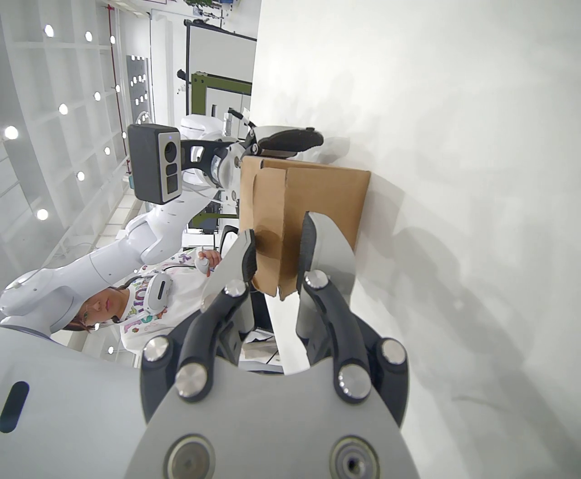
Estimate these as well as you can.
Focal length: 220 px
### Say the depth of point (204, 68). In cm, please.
121.8 cm

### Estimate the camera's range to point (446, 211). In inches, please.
4.1 in

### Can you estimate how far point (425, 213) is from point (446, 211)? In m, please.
0.011 m

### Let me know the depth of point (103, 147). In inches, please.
190.7 in

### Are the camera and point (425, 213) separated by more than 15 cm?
No

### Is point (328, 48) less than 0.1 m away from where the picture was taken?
No

